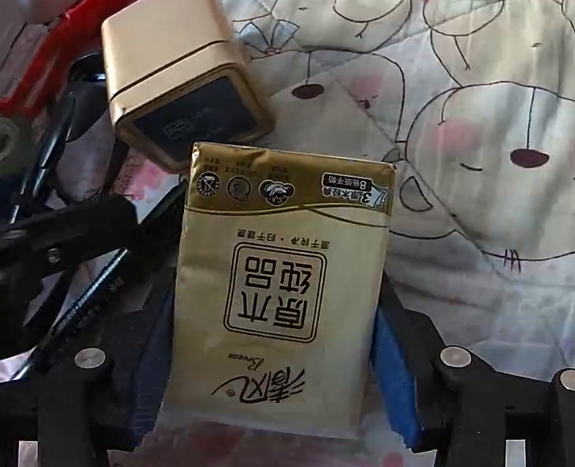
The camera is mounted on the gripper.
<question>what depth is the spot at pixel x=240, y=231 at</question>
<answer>approx. 10.2 centimeters</answer>
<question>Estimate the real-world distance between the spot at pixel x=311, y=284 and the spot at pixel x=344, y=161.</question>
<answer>approx. 3.1 centimeters</answer>
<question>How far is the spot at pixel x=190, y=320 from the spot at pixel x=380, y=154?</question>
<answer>approx. 8.4 centimeters</answer>
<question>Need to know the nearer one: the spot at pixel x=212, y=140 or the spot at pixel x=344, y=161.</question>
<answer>the spot at pixel x=344, y=161</answer>
